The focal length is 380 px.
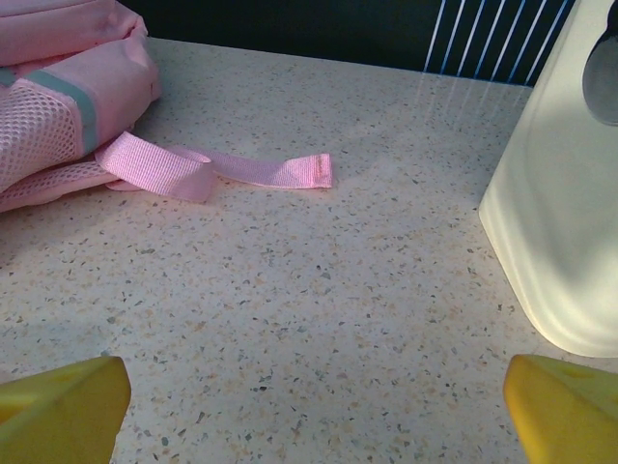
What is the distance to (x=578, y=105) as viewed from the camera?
16.4 centimetres

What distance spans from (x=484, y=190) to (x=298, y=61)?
0.236 metres

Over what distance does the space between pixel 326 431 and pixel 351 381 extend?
0.024 meters

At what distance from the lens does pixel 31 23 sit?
22.8 centimetres

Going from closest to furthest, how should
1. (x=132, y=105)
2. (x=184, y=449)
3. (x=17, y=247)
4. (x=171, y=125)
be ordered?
(x=184, y=449), (x=17, y=247), (x=132, y=105), (x=171, y=125)

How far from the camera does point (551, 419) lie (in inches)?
3.02

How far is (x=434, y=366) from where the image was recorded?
0.177 meters

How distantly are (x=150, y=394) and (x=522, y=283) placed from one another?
0.192m

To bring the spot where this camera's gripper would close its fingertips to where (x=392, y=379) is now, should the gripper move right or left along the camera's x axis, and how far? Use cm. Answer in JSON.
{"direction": "right", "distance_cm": 3.6}

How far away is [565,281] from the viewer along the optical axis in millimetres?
175

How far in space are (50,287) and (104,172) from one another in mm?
70

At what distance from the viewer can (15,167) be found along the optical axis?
0.187 m

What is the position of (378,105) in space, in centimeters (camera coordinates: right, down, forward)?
(6.1, -11.7, 33.9)

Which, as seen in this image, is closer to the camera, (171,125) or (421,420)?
(421,420)

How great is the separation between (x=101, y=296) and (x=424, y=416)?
0.542 ft

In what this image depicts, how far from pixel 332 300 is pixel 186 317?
0.074m

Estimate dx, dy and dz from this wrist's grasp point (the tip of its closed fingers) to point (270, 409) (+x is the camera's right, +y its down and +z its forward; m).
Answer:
(-0.018, 0.039, 0.067)

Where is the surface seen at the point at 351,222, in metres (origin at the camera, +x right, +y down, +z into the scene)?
(0.025, -0.008, 0.238)

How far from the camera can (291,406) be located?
16.1 cm

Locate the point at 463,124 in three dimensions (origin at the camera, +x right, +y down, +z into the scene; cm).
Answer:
(13.4, -9.7, 32.8)

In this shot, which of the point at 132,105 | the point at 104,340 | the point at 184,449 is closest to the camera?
the point at 184,449

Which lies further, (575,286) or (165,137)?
(165,137)

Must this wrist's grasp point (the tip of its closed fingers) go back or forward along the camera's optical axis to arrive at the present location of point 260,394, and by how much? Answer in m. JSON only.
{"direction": "forward", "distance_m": 0.071}

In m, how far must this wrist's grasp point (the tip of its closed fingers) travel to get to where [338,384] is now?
0.083

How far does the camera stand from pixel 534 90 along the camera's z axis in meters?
0.196

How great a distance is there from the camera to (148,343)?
0.579 feet

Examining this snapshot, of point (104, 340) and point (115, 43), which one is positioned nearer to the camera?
point (104, 340)
